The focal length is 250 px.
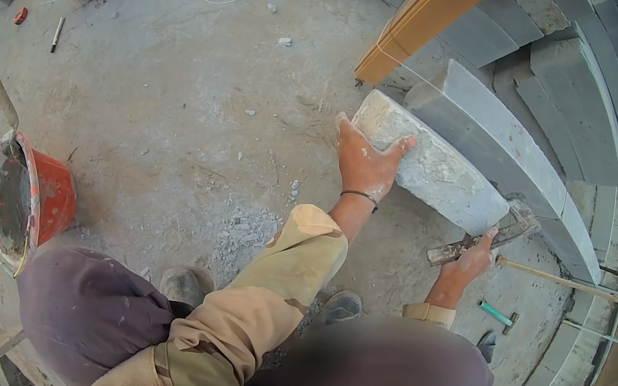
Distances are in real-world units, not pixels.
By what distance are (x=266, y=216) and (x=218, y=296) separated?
29.4 centimetres

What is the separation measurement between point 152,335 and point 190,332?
0.04 m

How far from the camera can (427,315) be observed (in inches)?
14.76

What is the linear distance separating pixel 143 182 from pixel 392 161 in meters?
0.49

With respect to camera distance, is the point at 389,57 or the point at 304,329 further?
the point at 304,329

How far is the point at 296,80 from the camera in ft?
1.71

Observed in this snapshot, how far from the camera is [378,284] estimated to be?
57.9 cm

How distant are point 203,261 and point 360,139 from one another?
410 mm

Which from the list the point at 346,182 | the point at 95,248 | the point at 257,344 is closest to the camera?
the point at 257,344

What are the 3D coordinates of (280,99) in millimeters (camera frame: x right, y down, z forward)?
(-59, -200, 516)

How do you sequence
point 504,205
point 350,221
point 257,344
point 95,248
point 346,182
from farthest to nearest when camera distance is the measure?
point 95,248, point 504,205, point 346,182, point 350,221, point 257,344

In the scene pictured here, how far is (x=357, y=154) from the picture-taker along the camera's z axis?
1.066 ft

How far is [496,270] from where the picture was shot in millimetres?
672

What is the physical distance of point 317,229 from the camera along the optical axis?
27.8 centimetres

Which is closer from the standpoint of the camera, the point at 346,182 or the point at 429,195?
the point at 346,182

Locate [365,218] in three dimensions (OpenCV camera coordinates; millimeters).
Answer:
(69, 31, 306)

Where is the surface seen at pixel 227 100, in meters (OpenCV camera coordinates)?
(-0.172, -0.199, 0.496)

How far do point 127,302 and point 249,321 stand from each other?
120mm

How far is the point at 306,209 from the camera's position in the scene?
29.2 centimetres

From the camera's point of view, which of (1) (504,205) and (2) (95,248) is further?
(2) (95,248)

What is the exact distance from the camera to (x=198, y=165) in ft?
1.62

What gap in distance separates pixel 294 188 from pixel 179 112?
0.985 feet

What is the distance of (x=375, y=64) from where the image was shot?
0.41 metres
